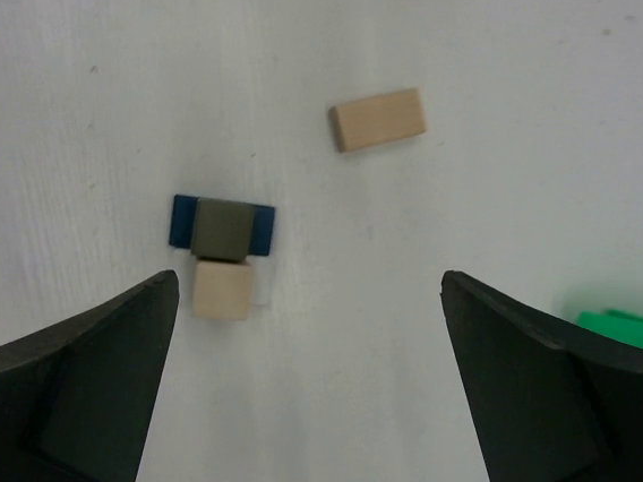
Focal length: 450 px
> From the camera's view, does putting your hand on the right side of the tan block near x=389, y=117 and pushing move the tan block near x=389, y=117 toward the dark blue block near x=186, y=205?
yes
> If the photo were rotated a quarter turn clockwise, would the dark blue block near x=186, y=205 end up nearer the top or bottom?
top
